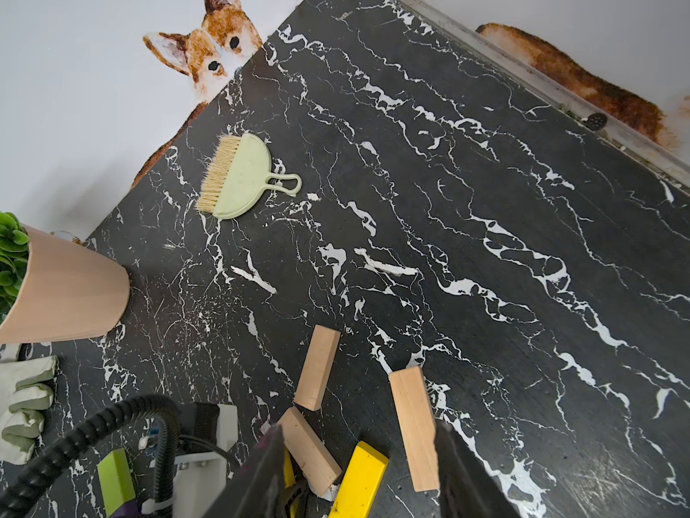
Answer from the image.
if the hand moves 6 cm straight ahead, does it still fall short of the lime green block near (115, 475) yes
Does reaching the lime green block near (115, 475) mean moving the hand left or right? Tell me briefly. left
How much do I need to move up or down, in my own frame, to center the gripper on the lime green block near (115, 475)? Answer in a sentence. Offset is 28 cm down.
